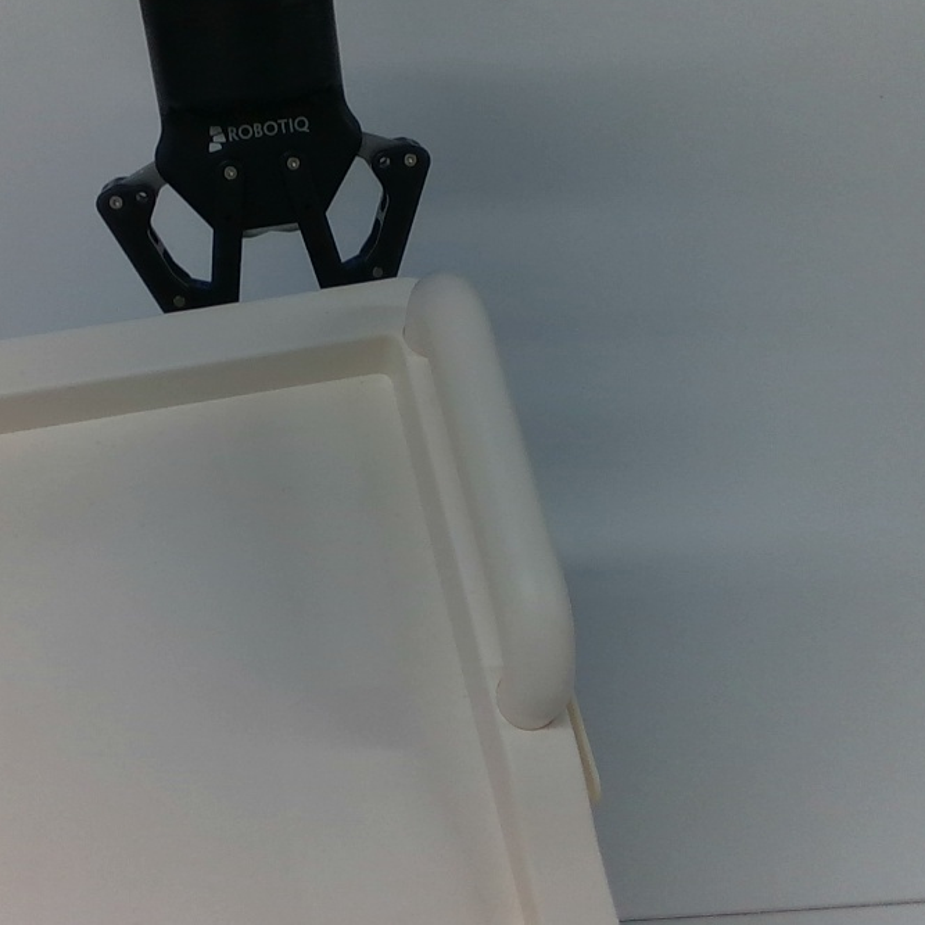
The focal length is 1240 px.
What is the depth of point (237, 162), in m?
0.485
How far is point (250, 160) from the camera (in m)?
0.493
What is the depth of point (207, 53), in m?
0.456
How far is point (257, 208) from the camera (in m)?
0.499
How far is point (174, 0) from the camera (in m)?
0.454
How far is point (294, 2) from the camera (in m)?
0.457
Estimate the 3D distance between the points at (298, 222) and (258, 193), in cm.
2.1
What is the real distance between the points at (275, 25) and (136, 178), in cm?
8.7
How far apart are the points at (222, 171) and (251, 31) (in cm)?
5.7
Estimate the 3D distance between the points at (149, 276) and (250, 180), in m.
0.057
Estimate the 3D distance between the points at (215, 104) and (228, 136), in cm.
2.7
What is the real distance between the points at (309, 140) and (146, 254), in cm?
8.0
